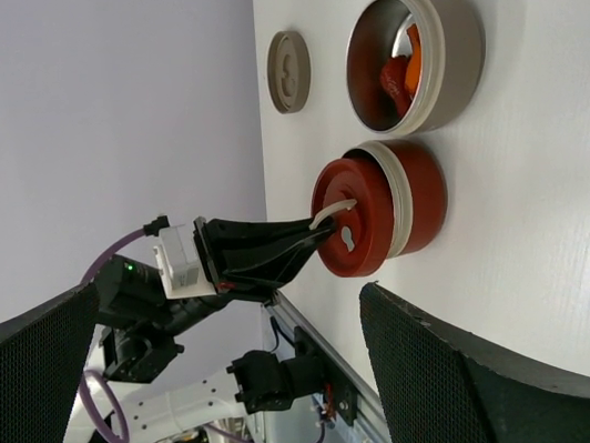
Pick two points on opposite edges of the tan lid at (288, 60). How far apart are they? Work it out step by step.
Physical size ≈ 11.0 cm
Edges: (288, 31), (288, 112)
Size in the image = 112 − 31 = 81 px
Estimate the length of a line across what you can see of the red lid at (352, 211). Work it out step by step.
Physical size ≈ 10.9 cm
Edges: (352, 158), (352, 275)
Size in the image = 275 − 158 = 117 px
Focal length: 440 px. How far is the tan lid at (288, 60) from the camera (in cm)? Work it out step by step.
Depth = focal length × physical size ÷ size in the image = 440 × 11.0 ÷ 81 = 59.8 cm
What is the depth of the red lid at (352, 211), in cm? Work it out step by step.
Depth = focal length × physical size ÷ size in the image = 440 × 10.9 ÷ 117 = 41.0 cm
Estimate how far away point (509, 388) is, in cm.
6.9
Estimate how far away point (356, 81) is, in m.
0.408
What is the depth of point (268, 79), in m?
0.684
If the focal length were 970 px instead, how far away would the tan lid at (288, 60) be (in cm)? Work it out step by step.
Depth = focal length × physical size ÷ size in the image = 970 × 11.0 ÷ 81 = 131.7 cm
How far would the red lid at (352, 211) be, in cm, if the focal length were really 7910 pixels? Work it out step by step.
Depth = focal length × physical size ÷ size in the image = 7910 × 10.9 ÷ 117 = 736.9 cm
